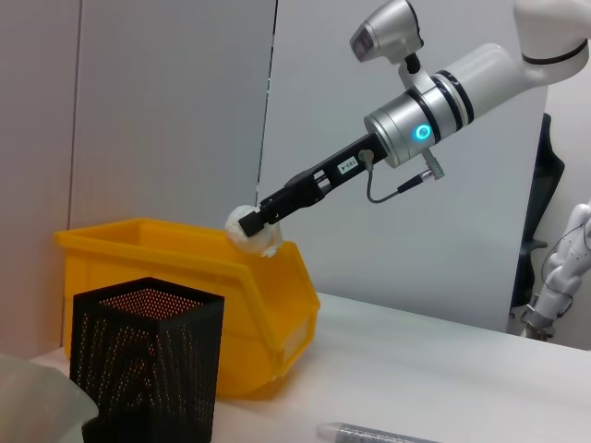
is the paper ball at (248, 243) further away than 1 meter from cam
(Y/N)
N

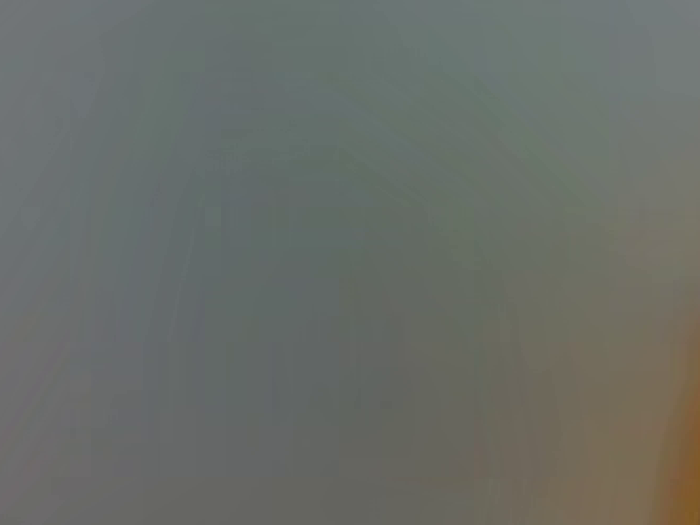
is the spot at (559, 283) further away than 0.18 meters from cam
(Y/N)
Y

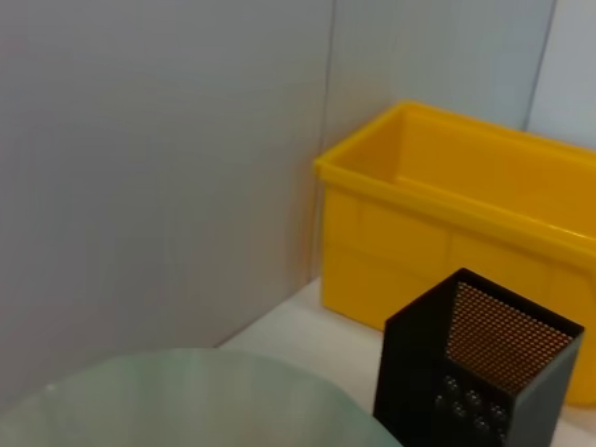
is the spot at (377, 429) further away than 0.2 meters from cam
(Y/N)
Y

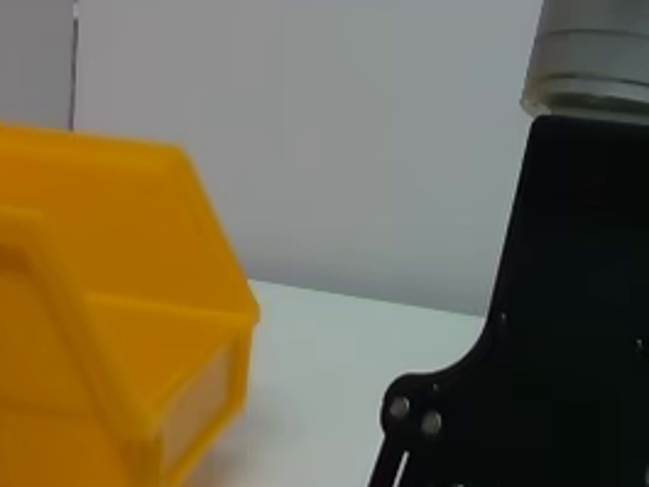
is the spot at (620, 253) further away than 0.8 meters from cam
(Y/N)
N

